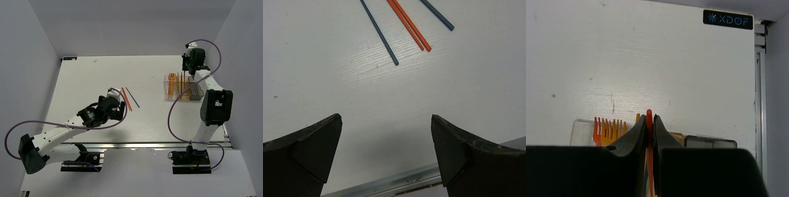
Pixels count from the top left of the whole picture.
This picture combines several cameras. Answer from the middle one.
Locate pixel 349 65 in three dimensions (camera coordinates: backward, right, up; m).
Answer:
(-0.294, -0.077, 0.063)

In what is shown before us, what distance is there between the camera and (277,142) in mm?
83

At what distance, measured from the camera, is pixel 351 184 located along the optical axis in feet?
1.01

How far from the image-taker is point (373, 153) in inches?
11.91

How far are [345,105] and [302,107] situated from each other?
8.2 centimetres

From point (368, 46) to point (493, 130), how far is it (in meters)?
0.28

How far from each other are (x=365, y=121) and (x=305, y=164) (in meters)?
0.21

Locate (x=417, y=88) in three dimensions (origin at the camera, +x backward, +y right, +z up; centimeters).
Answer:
(-29.4, 4.7, 2.2)

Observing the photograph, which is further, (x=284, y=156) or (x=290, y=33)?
(x=290, y=33)

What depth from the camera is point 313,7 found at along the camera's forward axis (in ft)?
0.95

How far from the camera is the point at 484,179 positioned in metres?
0.06

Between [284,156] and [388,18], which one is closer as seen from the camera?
[284,156]

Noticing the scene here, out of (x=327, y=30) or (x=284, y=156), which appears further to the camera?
(x=327, y=30)

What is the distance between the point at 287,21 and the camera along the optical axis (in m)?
0.29

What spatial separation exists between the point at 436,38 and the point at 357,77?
159 millimetres

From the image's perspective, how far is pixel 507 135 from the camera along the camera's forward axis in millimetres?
294

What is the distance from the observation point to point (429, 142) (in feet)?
0.98
